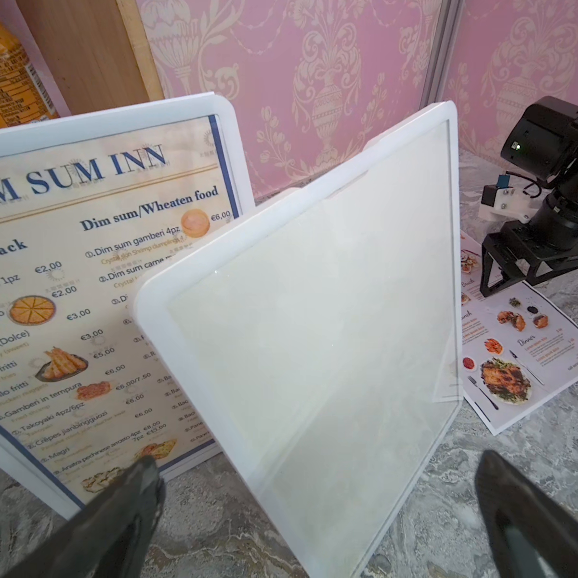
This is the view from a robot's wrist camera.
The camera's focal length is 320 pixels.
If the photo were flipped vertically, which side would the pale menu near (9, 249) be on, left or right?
Left
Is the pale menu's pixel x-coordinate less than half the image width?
Yes
